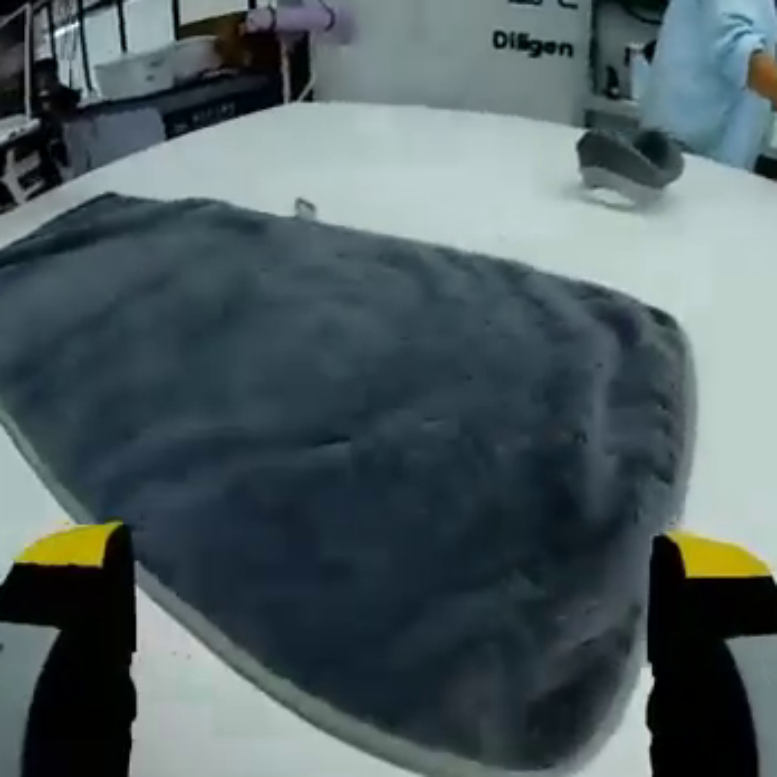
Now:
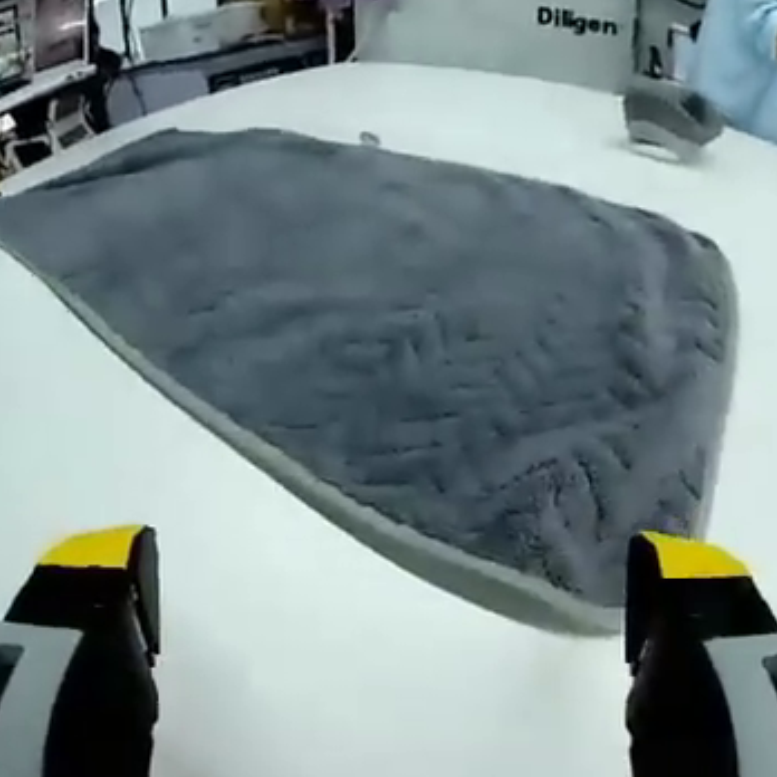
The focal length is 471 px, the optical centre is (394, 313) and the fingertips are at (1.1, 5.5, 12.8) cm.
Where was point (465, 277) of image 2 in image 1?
[394, 392]
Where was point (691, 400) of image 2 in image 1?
[633, 540]
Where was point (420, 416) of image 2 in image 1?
[345, 578]
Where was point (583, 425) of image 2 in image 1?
[514, 587]
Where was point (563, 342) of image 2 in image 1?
[494, 477]
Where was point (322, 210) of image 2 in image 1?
[251, 306]
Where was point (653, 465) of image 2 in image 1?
[583, 628]
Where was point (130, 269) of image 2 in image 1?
[57, 380]
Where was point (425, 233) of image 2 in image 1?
[355, 333]
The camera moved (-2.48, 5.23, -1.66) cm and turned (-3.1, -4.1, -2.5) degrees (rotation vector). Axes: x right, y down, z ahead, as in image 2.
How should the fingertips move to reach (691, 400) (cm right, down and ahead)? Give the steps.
Same point in image 1: (633, 540)
Lens distortion: too large to triangulate
Depth by eye ≈ 18.1 cm
Right of the camera ≈ 13.5 cm
Down from the camera ≈ 4.0 cm
Offset = (right, down, depth) − fingertips = (13.5, 4.0, 18.1) − (1.1, 5.5, 12.8) = (12.4, -1.5, 5.3) cm
Between the fingers? no
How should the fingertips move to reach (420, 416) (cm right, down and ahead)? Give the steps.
Same point in image 1: (345, 578)
Lens distortion: too large to triangulate
Depth by eye ≈ 18.3 cm
Right of the camera = (x − centre x) × depth / focal length = (420 − 394) × 18.3 / 471 = 1.0 cm
Down from the camera = (y − centre y) × depth / focal length = (416 − 313) × 18.3 / 471 = 4.0 cm
Offset = (right, down, depth) − fingertips = (1.0, 4.0, 18.3) − (1.1, 5.5, 12.8) = (-0.1, -1.5, 5.5) cm
Between the fingers? no
